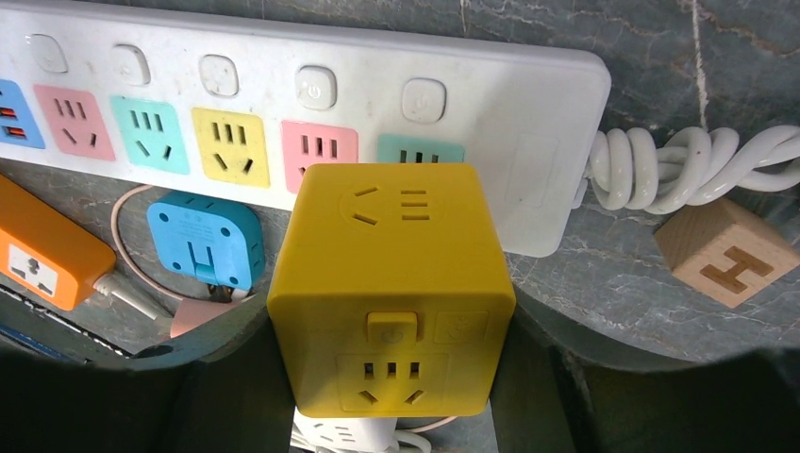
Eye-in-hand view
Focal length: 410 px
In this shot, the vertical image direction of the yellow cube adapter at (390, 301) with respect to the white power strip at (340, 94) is down.
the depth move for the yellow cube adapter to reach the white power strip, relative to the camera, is farther
